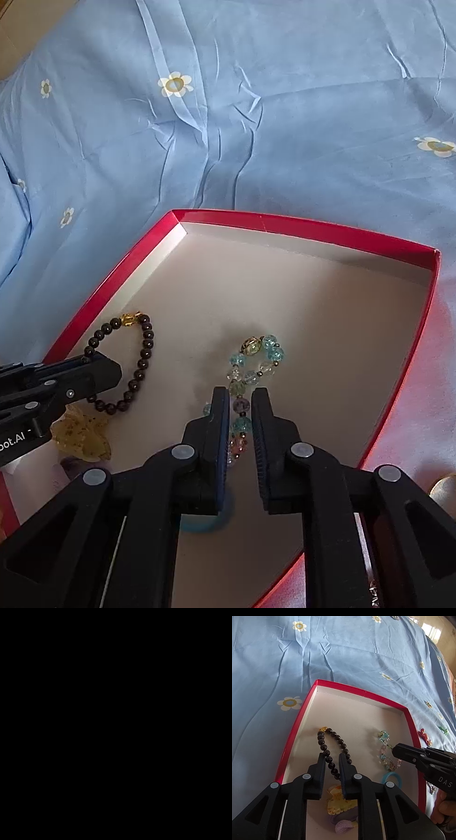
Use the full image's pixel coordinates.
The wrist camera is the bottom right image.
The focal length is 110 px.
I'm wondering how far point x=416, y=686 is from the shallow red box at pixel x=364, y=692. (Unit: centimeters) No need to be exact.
about 37 centimeters
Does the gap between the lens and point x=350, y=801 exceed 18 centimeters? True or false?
false
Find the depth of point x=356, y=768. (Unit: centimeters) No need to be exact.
about 14 centimeters
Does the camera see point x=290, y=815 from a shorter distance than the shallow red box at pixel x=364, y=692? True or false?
true
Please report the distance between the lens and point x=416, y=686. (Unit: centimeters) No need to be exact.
about 38 centimeters
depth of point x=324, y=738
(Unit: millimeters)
about 147 millimeters
